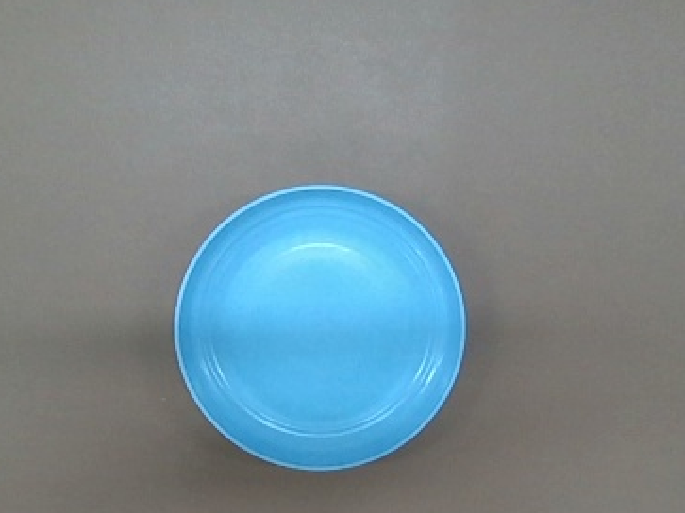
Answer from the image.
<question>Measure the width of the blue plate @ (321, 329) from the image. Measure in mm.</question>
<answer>198</answer>
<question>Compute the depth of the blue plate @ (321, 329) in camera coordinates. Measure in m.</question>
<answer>0.517</answer>
